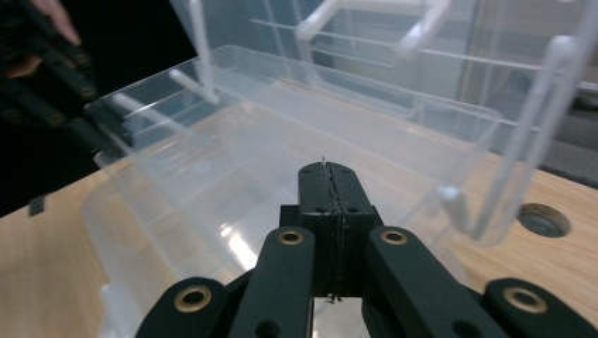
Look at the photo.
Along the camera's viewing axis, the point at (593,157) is 120.1 cm out.
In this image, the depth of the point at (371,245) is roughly 7.0 cm.
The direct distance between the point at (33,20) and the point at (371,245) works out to 25.9 cm.
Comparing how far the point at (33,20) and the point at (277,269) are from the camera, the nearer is the point at (277,269).
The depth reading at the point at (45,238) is 42.2 cm.
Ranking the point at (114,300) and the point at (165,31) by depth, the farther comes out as the point at (165,31).
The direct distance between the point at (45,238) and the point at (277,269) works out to 50.7 cm.
